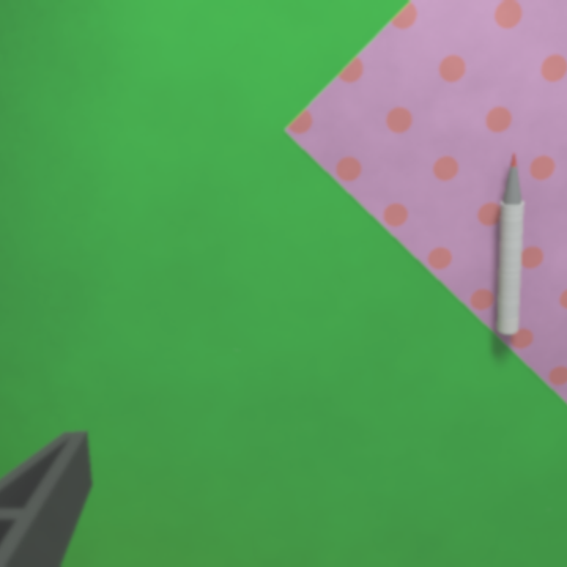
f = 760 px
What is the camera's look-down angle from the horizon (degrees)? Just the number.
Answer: 66
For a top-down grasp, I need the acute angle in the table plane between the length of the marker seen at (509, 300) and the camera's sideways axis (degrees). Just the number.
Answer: 85
